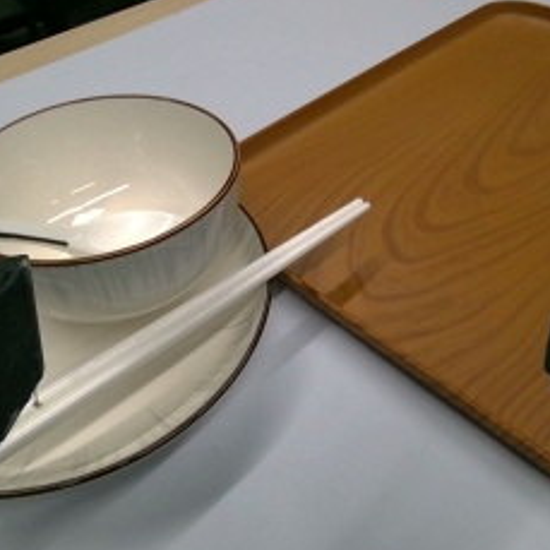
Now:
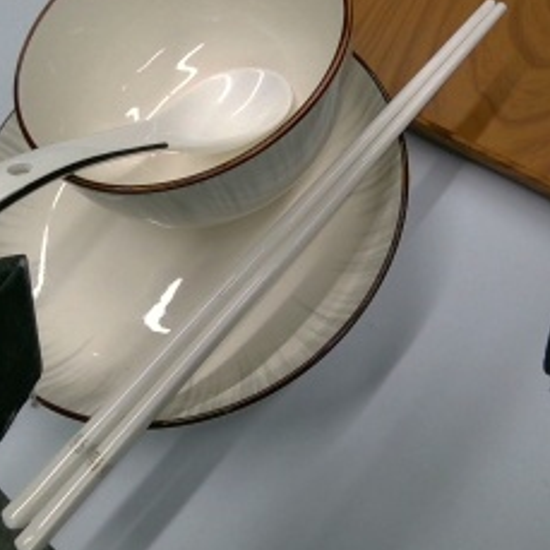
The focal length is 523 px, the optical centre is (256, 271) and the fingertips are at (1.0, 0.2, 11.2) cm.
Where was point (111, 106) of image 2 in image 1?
[34, 211]
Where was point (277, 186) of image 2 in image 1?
[148, 298]
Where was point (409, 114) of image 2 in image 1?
[284, 261]
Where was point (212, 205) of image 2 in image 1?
[87, 299]
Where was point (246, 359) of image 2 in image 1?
[84, 455]
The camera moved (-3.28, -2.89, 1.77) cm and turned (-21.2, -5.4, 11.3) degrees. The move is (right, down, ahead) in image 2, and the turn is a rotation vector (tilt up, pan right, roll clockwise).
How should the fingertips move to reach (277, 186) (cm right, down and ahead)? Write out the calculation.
In image 1: (148, 298)
Lens distortion: small
With the camera's turn undone = (148, 298) rotated by (21.2, 5.4, -11.3) degrees = (183, 118)
Shift in x = 183 - 277 = -94 px
Pixels from centre = 183 - 256 = -73 px
Depth = (focal length · move right - pixels from centre · move ahead) / shift = (523 · (-3.28) - (-73) · 1.77) / (-94) = (-1715.44 - (-129.21)) / (-94) = -1586.23 / (-94) = 16.9 cm
Right of the camera = (x - centre x) · depth / focal length = (277 - 256) · 16.9 / 523 = 0.7 cm
Down from the camera = (y - centre y) · depth / focal length = (186 - 271) · 16.9 / 523 = -2.7 cm
From the fingertips = (right, down, depth) - fingertips = (0.7, -2.7, 16.9) - (1.0, 0.2, 11.2) = (-0.3, -2.9, 5.7) cm
Between the fingers? no
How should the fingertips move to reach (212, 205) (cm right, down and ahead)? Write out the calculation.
In image 1: (87, 299)
Lens distortion: small
With the camera's turn undone = (87, 299) rotated by (21.2, 5.4, -11.3) degrees = (124, 132)
Shift in x = 124 - 212 = -88 px
Pixels from centre = 124 - 256 = -132 px
Depth = (focal length · move right - pixels from centre · move ahead) / shift = (523 · (-3.28) - (-132) · 1.77) / (-88) = (-1715.44 - (-233.64)) / (-88) = -1481.8 / (-88) = 16.8 cm
Right of the camera = (x - centre x) · depth / focal length = (212 - 256) · 16.8 / 523 = -1.4 cm
Down from the camera = (y - centre y) · depth / focal length = (205 - 271) · 16.8 / 523 = -2.1 cm
From the fingertips = (right, down, depth) - fingertips = (-1.4, -2.1, 16.8) - (1.0, 0.2, 11.2) = (-2.4, -2.3, 5.6) cm
Between the fingers? no
